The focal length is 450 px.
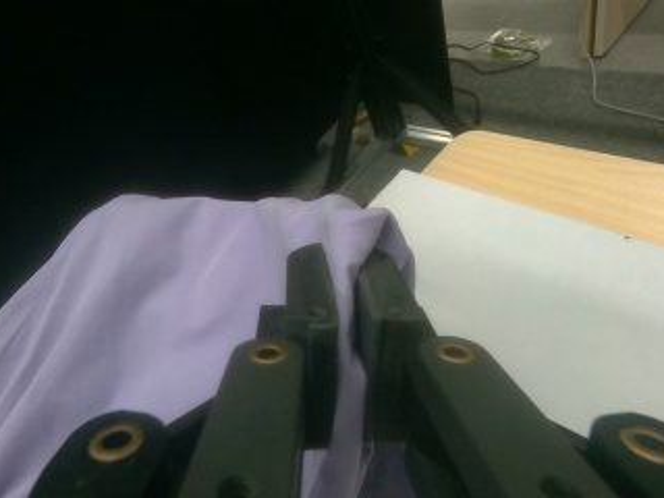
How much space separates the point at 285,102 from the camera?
52.08 inches

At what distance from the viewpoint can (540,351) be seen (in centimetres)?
30.0

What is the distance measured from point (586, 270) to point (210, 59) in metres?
0.98

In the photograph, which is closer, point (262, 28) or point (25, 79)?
point (25, 79)

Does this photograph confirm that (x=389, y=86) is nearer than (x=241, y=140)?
No

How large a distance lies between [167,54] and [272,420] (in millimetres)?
1072

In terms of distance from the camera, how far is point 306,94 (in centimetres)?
136.7

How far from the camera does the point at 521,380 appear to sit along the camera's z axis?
0.29 meters

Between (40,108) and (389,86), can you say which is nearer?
(40,108)

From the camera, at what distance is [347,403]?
0.271 feet

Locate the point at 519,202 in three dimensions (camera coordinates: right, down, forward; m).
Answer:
(0.164, -0.041, 0.411)

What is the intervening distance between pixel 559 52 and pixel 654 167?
1.45 m

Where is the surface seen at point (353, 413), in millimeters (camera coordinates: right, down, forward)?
(4, 30, 82)

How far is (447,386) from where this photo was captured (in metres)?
0.06

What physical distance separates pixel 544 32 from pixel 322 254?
6.403ft

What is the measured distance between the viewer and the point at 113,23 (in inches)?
33.30

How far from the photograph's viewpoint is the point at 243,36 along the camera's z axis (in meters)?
1.09
